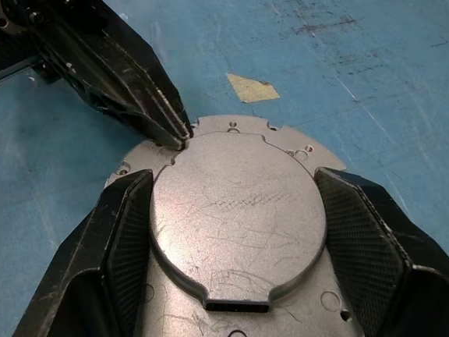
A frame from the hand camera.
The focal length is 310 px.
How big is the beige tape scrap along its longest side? 1.2 inches
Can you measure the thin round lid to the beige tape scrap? 4.7 inches
